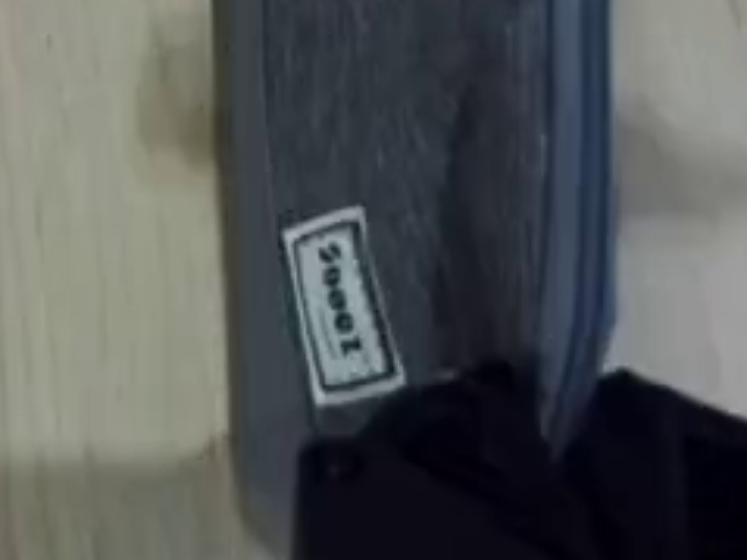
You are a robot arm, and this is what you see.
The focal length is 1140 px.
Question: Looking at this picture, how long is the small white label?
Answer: Around 3.8 centimeters

